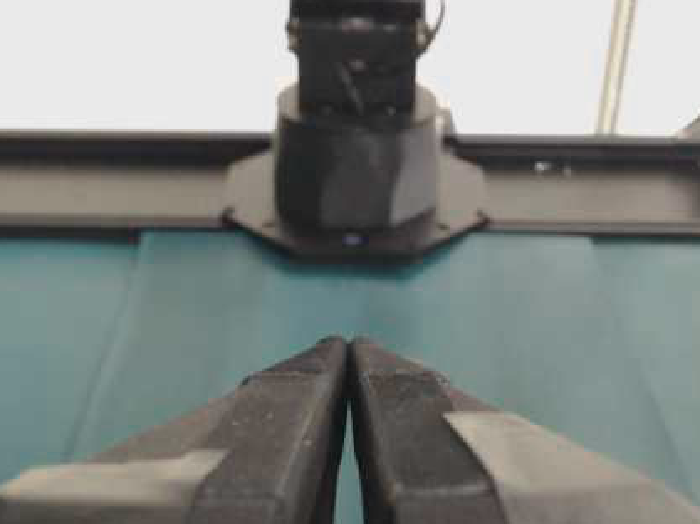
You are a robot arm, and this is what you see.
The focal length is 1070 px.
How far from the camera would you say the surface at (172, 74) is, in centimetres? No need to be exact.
120 centimetres

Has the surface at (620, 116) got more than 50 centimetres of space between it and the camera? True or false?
True

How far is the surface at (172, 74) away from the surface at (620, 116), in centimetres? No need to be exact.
50 centimetres

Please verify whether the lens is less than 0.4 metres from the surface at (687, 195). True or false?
False

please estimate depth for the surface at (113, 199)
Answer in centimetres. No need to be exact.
81 centimetres

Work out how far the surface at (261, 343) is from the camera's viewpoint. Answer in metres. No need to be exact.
0.63 metres

